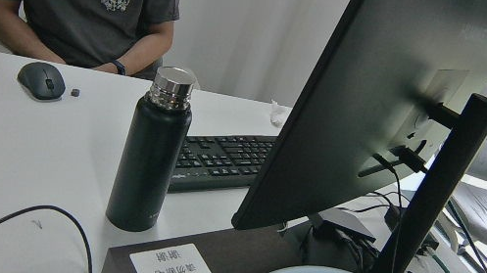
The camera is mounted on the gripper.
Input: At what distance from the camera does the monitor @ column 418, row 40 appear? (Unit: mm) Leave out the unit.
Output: 470
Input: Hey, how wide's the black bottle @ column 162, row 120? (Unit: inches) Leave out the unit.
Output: 2.6
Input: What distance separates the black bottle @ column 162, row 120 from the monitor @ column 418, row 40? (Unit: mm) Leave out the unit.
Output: 305
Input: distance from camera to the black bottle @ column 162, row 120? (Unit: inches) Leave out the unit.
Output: 21.4
